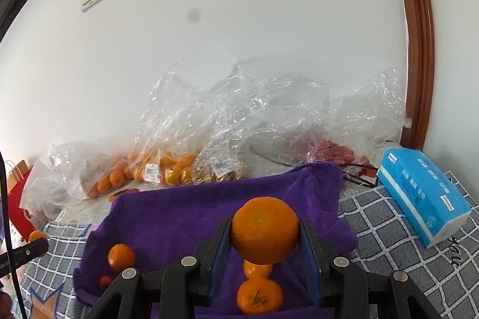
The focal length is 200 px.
Jaw opening for the oval orange fruit at x=264, y=235? Answer: 3.7 cm
Between the oval orange fruit at x=264, y=235 and the blue tissue pack, which is at greater depth? Answer: the blue tissue pack
